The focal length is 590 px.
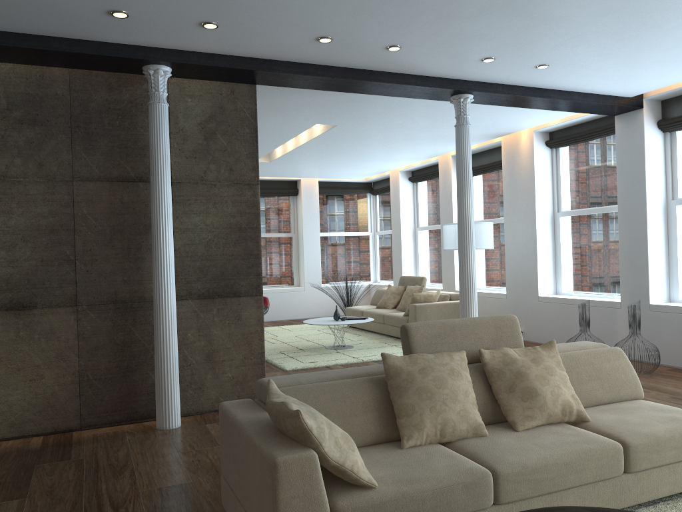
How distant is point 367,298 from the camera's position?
43.6ft

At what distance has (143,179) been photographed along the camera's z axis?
4945 mm

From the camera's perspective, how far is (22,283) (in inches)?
180

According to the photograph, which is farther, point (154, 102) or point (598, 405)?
point (154, 102)

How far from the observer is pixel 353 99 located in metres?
6.29

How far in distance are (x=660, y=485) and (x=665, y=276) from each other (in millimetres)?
4437

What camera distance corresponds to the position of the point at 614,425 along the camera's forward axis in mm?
3139

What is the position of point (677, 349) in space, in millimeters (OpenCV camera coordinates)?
(3641, 1012, 6388)

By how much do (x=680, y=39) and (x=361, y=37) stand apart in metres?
2.60

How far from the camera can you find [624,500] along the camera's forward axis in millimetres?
2903

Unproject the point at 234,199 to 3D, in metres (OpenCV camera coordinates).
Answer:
(-0.94, -0.50, 5.25)

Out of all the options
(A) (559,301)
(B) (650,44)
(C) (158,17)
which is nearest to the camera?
(C) (158,17)

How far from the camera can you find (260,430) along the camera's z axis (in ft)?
8.43

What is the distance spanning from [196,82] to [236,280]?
1.76 meters

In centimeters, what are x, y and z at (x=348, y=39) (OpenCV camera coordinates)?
(6, -167, 455)

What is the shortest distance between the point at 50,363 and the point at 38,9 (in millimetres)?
2599

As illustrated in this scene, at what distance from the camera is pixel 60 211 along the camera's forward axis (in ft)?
15.4

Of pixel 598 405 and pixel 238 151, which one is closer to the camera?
pixel 598 405

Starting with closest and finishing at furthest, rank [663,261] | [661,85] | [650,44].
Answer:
1. [650,44]
2. [661,85]
3. [663,261]

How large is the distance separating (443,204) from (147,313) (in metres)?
6.64

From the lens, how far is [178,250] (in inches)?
199

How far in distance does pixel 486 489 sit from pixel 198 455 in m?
2.22

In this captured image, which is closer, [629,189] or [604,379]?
[604,379]
